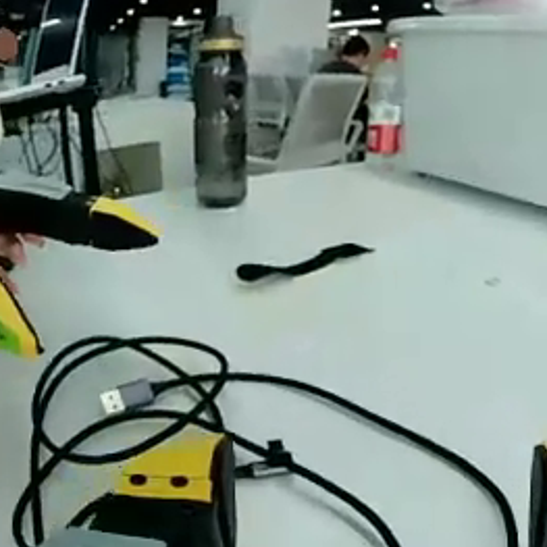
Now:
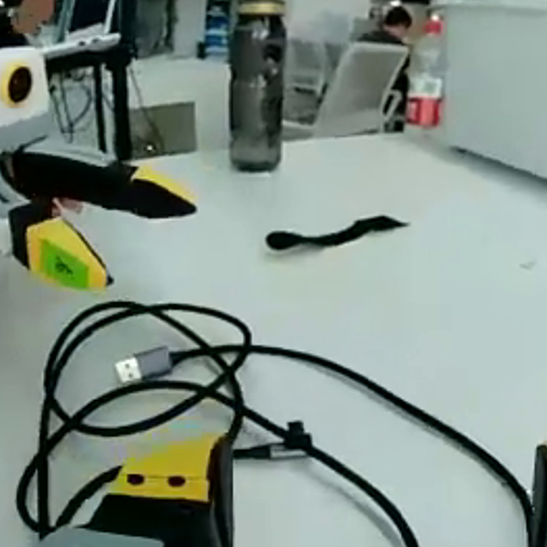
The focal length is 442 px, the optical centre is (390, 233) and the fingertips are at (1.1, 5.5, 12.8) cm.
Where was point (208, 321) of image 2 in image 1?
[185, 352]
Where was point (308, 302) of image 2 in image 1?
[282, 331]
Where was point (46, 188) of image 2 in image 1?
[7, 224]
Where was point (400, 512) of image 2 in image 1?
[385, 523]
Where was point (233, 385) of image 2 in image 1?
[214, 411]
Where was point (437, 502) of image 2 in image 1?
[421, 512]
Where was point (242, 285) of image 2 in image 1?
[215, 317]
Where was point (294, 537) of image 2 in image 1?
out of view
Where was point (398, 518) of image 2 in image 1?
[383, 529]
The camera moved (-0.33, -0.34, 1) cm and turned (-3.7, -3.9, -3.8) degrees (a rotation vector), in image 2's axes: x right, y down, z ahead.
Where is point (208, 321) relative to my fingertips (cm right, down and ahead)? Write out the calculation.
Same point in image 1: (185, 352)
Lens distortion: too large to triangulate
Depth ~ 25.6 cm
Right of the camera ~ -11.4 cm
Down from the camera ~ 5.5 cm
From the fingertips = (right, down, depth) - fingertips = (-11.4, 5.5, 25.6) - (1.1, 5.5, 12.8) = (-12.5, 0.0, 12.8) cm
Is that point where the fingertips would close? no
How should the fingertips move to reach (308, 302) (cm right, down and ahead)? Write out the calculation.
Same point in image 1: (282, 331)
Lens distortion: small
Corrected for the turn = (282, 331) rotated by (3.7, 3.9, 3.8) degrees = (309, 294)
Disparity in y = 294 - 302 = -8 px, too small to triangulate
Depth ~ 29.0 cm
Right of the camera ~ -5.5 cm
Down from the camera ~ 4.7 cm
From the fingertips = (right, down, depth) - fingertips = (-5.5, 4.7, 29.0) - (1.1, 5.5, 12.8) = (-6.6, -0.8, 16.2) cm
Is that point where the fingertips would close? no
